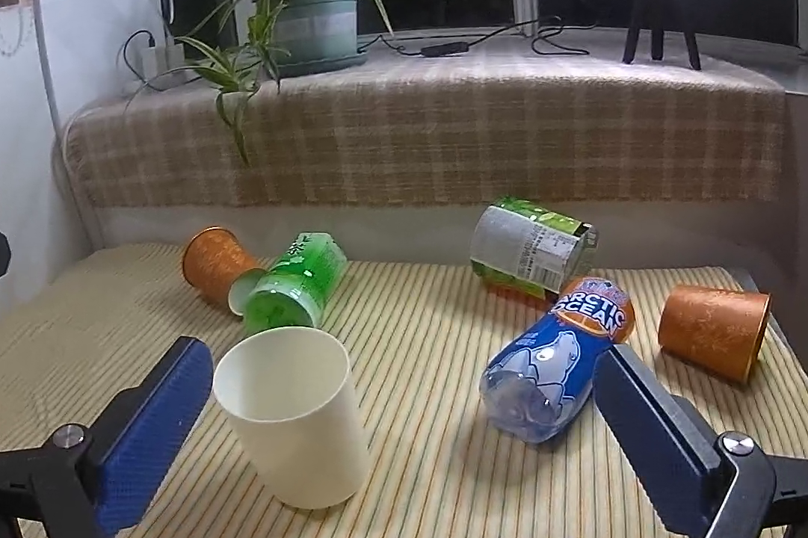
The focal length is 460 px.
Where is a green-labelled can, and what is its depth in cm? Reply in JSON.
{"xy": [293, 292], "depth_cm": 35.4}
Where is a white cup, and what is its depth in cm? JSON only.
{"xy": [285, 386], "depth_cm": 26.0}
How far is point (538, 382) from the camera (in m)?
0.24
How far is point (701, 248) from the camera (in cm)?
43.8
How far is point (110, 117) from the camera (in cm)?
52.7
